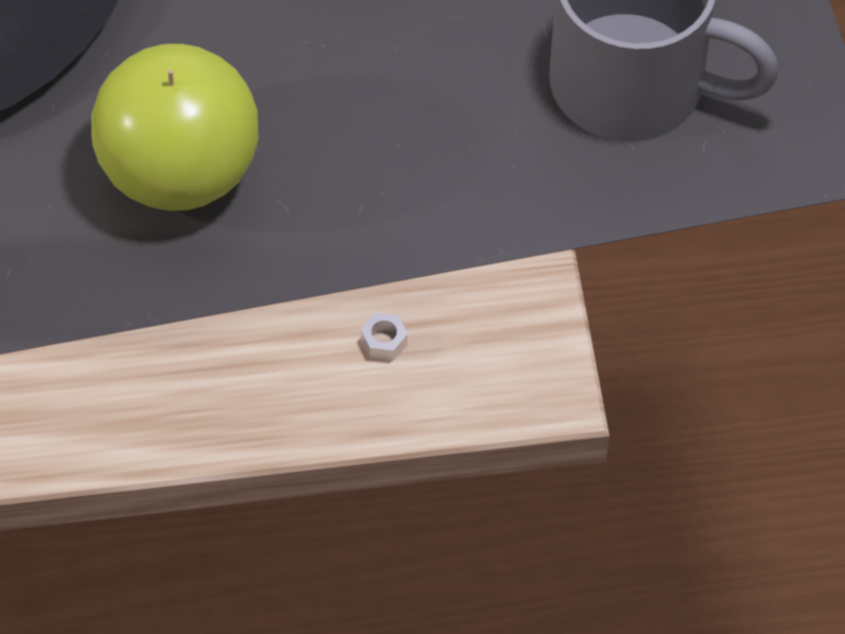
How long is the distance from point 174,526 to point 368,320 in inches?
38.74

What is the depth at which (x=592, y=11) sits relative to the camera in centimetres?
176.8

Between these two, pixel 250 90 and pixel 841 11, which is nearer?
pixel 250 90

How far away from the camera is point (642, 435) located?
2.682m

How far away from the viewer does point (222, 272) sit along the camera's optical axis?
170.2 centimetres

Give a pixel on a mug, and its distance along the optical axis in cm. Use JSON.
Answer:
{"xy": [644, 74], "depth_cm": 169.4}

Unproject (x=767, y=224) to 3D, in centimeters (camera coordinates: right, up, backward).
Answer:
(27.0, 7.2, -278.0)

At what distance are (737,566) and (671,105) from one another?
3.126 ft

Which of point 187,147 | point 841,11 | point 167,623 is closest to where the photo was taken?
point 187,147

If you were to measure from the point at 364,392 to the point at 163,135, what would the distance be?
0.153m

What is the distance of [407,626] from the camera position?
2.599m

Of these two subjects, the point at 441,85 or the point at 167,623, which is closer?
the point at 441,85

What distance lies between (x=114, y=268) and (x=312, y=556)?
948 mm

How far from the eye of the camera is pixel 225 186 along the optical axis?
66.43 inches

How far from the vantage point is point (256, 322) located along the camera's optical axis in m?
1.689

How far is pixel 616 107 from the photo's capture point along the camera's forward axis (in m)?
1.720

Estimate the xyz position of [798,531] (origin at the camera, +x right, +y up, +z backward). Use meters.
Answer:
(0.280, -0.159, -2.643)

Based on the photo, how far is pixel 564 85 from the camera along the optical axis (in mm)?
1734
